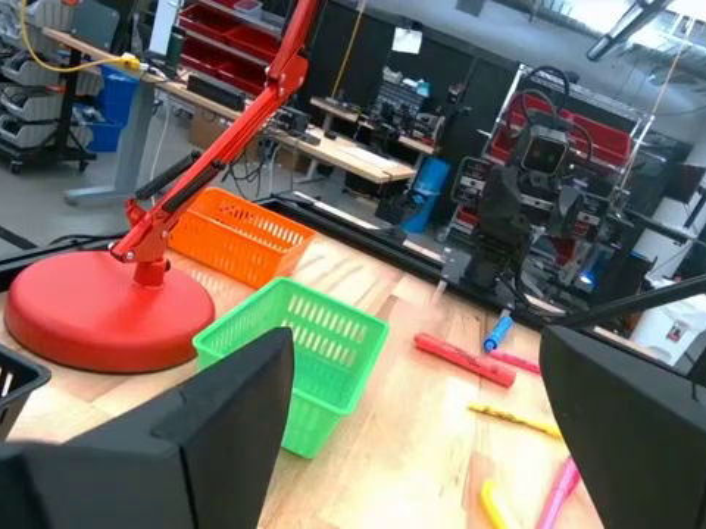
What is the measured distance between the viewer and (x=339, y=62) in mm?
5321

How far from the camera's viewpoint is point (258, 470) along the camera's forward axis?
0.08m

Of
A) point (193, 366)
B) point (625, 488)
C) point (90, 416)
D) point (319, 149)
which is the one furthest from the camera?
point (319, 149)

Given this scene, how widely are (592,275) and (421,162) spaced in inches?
79.03

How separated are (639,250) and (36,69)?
14.442 ft

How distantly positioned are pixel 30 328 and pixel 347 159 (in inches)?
74.23

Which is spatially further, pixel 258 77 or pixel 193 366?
pixel 258 77

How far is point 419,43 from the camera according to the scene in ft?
16.66

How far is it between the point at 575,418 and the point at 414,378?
0.40 meters

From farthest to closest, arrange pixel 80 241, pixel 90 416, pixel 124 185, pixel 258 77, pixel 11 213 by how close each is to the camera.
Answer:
pixel 258 77, pixel 124 185, pixel 11 213, pixel 80 241, pixel 90 416

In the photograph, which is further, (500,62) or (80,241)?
(500,62)

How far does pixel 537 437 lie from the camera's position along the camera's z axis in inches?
18.18

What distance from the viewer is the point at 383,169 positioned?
2253 millimetres

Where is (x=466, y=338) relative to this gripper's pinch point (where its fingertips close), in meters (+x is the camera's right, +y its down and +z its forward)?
(0.135, 0.078, 0.512)

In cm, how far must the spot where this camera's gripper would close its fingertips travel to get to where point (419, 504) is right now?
26.9

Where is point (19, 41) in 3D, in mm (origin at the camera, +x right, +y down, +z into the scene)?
(-1703, -1143, 2526)

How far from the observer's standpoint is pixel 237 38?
17.375 feet

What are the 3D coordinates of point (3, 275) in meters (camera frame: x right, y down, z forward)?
(-0.273, 0.009, 0.385)

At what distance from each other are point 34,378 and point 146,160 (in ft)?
10.56

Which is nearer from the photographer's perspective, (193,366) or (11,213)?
(193,366)

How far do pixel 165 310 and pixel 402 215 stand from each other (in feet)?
6.09

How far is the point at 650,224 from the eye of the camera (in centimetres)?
365.4

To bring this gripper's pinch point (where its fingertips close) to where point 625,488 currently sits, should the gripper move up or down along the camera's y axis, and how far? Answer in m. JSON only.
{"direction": "down", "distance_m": 0.017}

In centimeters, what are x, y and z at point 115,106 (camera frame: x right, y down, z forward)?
(-164.9, -110.2, 340.2)

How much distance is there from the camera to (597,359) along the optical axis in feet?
0.27

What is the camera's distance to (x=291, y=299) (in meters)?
0.44

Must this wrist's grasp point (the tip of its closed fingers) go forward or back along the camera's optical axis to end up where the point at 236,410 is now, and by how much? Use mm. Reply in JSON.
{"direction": "back", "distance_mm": 35}
